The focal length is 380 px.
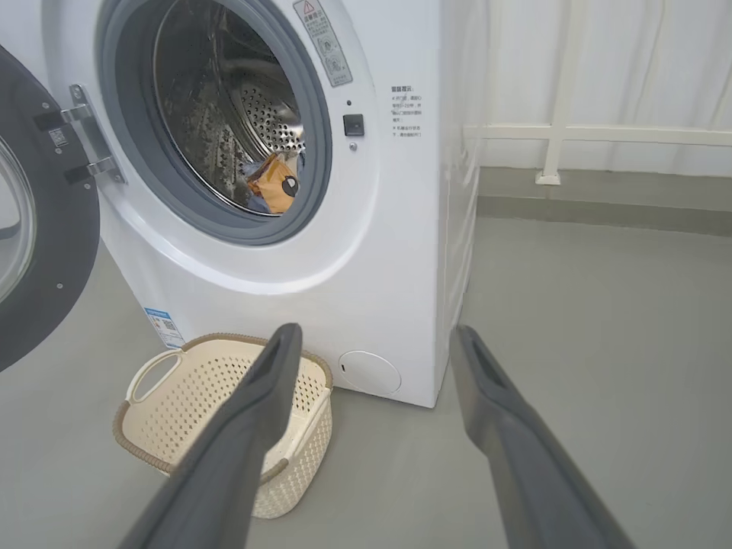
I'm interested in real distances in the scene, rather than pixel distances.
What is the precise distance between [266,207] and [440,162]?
1.130ft

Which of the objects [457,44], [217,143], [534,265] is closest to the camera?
[457,44]

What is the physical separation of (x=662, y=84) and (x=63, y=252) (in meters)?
1.276

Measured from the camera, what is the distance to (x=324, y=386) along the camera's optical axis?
21.32 inches

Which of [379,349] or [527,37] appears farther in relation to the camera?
[527,37]

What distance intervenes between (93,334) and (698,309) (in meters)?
1.264

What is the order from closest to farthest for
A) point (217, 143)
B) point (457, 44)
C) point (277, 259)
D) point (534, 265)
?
point (457, 44) < point (277, 259) < point (217, 143) < point (534, 265)

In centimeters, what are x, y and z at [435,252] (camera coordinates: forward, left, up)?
(41.4, -7.5, 2.5)

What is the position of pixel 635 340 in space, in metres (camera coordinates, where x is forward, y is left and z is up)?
(0.654, -0.474, -0.116)

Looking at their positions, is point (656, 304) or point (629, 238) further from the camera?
point (629, 238)

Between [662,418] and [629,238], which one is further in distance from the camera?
[629,238]

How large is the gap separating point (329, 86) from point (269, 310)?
0.335m

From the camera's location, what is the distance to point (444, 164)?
371mm

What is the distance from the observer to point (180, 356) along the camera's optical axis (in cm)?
58.5

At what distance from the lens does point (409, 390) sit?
0.565 m

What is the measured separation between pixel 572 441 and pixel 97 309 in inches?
41.16

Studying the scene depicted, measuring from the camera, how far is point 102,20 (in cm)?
39.8

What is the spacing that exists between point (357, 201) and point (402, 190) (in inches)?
2.54

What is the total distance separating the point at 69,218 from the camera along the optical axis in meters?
0.483

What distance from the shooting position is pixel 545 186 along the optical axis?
1.037m

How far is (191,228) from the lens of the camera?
0.556 meters

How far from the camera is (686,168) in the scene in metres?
1.018

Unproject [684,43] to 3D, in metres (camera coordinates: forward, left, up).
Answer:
(0.832, -0.737, 0.537)
